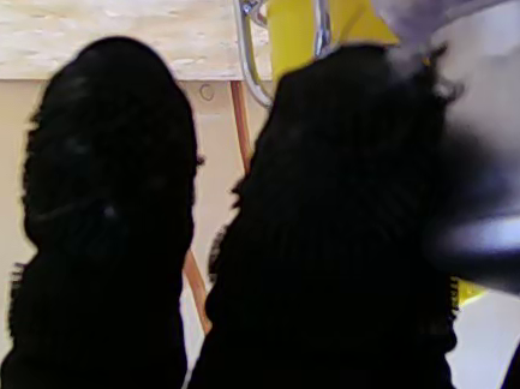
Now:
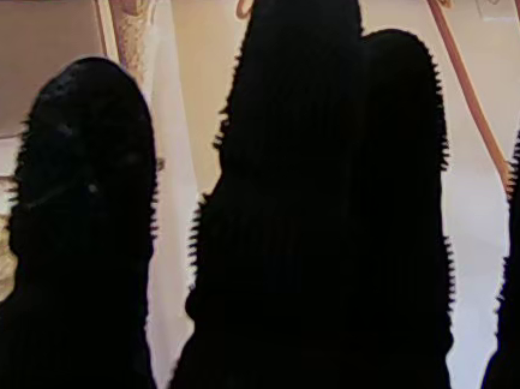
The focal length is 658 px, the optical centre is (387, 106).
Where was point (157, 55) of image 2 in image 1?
out of view
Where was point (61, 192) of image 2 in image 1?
on the gripper
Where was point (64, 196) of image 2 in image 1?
on the gripper
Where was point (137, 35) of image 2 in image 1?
out of view
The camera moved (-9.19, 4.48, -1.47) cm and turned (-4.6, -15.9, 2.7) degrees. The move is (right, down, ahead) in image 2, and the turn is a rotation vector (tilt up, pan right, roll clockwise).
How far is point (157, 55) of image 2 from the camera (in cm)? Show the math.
Match in image 1: out of view, so can't triangulate
Depth by eye: about 43.9 cm
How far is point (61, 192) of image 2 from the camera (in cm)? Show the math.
Match in image 1: it moves with the camera, so can't triangulate
Depth by eye: about 8.9 cm
